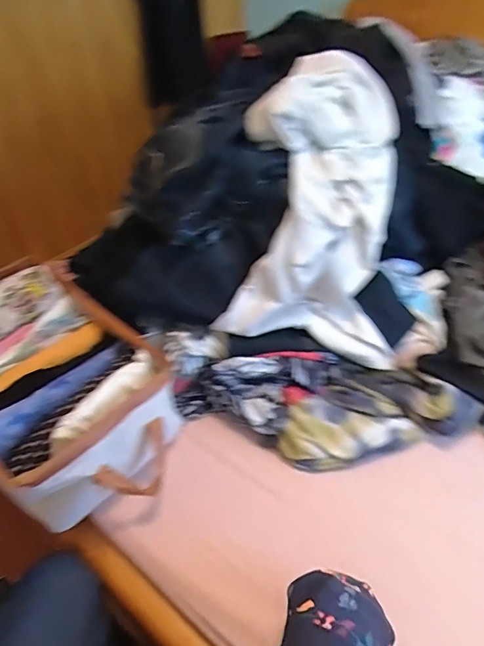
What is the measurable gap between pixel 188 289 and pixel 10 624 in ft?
1.813

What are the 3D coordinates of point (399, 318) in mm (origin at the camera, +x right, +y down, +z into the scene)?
(306, -8, 854)

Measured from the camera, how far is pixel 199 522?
70.0 centimetres

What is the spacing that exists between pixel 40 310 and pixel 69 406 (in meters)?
0.242

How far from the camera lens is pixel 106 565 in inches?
25.83

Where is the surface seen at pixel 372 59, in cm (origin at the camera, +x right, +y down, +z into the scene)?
(26.3, -53.0, 88.5)

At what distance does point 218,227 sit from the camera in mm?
795

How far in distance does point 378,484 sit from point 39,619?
21.41 inches

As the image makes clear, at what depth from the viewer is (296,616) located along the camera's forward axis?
1.657ft

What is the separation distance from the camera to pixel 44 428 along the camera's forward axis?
68.8cm

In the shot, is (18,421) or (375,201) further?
(375,201)

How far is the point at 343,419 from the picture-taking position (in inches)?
30.68

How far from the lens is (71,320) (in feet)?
2.754

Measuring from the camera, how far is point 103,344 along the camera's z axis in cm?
81.6

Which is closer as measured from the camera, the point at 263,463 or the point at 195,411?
the point at 263,463

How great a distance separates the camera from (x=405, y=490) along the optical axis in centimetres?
73.9

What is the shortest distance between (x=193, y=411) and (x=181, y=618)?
32.9 cm

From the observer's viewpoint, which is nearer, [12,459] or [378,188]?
[12,459]

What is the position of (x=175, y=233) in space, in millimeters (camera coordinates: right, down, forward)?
(-114, -154, 755)

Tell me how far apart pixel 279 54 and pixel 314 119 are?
0.234 m

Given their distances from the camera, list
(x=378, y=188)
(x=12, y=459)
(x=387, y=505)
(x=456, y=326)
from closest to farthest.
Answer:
(x=12, y=459) < (x=387, y=505) < (x=378, y=188) < (x=456, y=326)

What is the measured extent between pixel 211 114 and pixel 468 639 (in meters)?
0.934

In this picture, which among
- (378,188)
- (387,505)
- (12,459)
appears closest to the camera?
(12,459)
